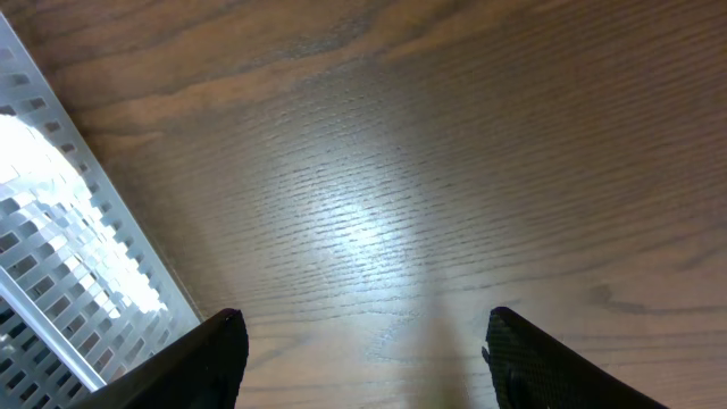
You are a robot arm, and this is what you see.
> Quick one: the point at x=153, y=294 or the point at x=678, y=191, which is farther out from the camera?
The point at x=153, y=294.
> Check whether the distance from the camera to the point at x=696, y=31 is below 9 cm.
No.
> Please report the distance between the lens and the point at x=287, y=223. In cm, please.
25 cm.
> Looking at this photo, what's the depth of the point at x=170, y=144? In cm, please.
23 cm.
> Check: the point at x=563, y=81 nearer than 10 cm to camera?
No.
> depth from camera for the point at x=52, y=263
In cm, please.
20 cm.
